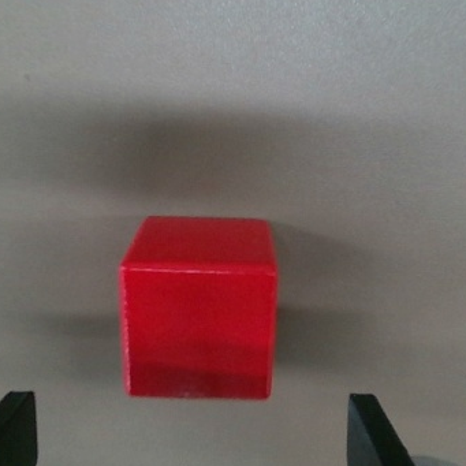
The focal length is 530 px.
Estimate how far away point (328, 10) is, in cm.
18.5
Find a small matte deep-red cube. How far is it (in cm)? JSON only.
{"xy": [197, 275], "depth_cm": 16.3}
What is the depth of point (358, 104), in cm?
19.4
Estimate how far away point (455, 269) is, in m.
0.21
